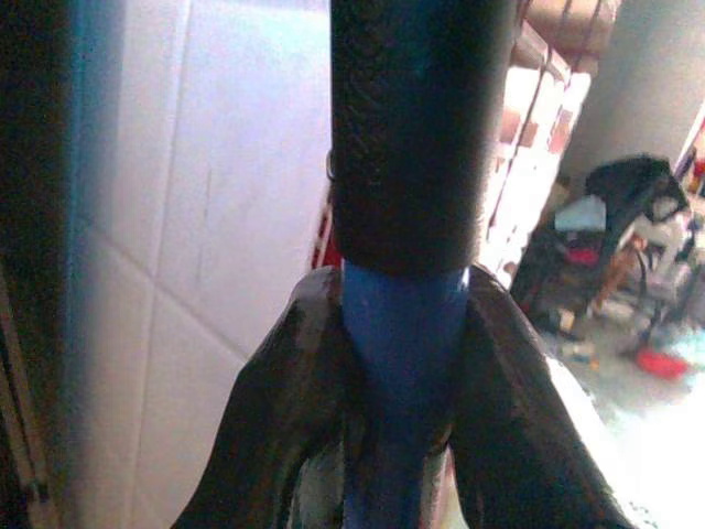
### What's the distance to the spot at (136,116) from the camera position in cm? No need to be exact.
36

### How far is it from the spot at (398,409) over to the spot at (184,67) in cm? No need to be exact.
31

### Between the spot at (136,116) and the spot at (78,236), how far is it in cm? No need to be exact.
19

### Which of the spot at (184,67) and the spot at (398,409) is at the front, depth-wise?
spot at (398,409)

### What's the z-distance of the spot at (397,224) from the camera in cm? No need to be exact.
6

